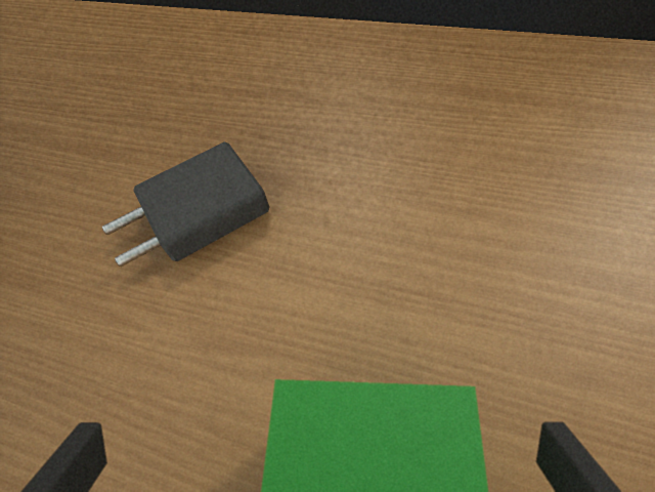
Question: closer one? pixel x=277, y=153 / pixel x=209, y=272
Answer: pixel x=209, y=272

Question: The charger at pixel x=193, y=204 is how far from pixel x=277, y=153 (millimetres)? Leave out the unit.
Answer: 53

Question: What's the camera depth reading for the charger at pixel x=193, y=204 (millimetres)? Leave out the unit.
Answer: 169

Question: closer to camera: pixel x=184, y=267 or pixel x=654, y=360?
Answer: pixel x=654, y=360

